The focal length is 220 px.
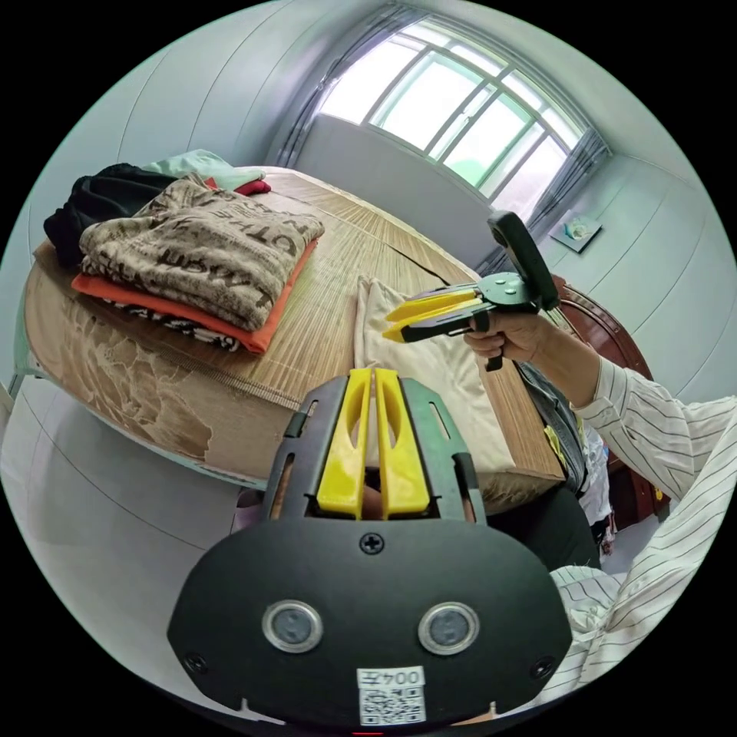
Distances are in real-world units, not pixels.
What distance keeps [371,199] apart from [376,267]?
207.3 cm

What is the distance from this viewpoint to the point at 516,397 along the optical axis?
617 mm

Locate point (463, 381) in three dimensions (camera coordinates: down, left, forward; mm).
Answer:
(14, -205, 452)

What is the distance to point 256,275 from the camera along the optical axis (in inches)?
8.75

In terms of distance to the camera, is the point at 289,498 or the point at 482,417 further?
the point at 482,417

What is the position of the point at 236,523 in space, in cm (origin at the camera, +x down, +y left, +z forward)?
(48.3, 43.6, 52.3)

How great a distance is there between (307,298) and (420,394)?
33.2cm

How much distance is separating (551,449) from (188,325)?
3.152 feet

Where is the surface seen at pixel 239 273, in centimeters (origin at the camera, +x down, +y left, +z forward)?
(-11.7, 15.2, 20.9)

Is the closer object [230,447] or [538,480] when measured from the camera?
[230,447]

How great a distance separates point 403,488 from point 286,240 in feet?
1.180

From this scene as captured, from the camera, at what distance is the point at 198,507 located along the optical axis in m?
0.500

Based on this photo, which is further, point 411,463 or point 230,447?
point 230,447

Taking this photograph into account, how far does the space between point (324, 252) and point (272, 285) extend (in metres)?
0.349

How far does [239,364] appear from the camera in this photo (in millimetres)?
228

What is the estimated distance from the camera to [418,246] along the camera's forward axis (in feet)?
3.837

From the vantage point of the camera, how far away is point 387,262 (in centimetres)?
70.4

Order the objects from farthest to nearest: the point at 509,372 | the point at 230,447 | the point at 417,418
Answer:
1. the point at 509,372
2. the point at 230,447
3. the point at 417,418

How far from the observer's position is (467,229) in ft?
6.783

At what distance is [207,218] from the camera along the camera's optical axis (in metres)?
0.207

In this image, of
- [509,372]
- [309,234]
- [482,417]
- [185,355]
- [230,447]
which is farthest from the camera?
[509,372]

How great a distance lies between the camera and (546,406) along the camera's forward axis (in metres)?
0.642

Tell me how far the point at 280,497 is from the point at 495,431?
438mm
